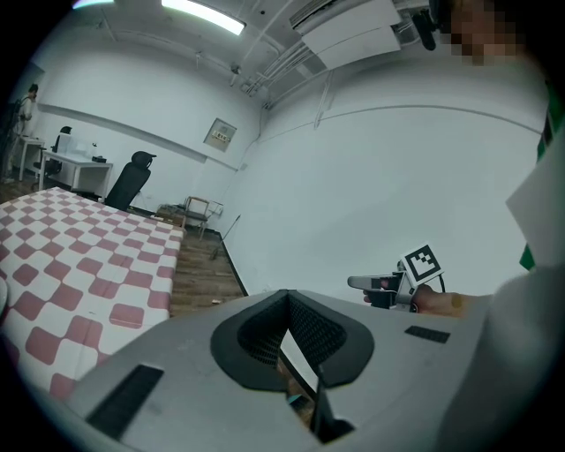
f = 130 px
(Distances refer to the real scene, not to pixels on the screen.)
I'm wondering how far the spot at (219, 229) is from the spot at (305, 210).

2.26 m

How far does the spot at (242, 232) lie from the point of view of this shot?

1.81 m

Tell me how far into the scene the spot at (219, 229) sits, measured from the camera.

2.67 m

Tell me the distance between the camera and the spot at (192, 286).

1.14 m

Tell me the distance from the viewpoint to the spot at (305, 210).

1.05 m

